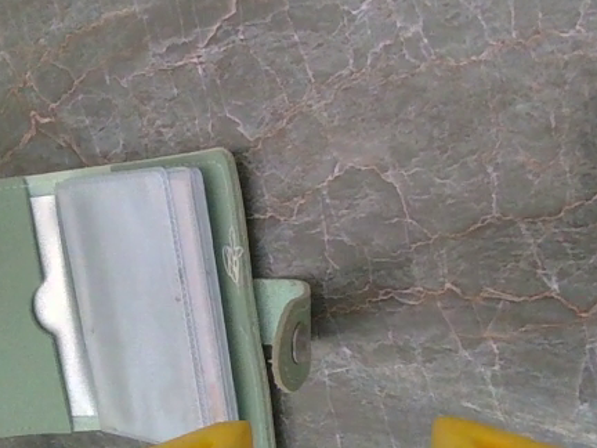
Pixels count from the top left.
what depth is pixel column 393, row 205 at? 144 millimeters.
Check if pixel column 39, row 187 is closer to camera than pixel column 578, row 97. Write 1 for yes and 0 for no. 0
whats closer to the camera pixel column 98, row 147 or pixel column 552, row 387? Pixel column 552, row 387.
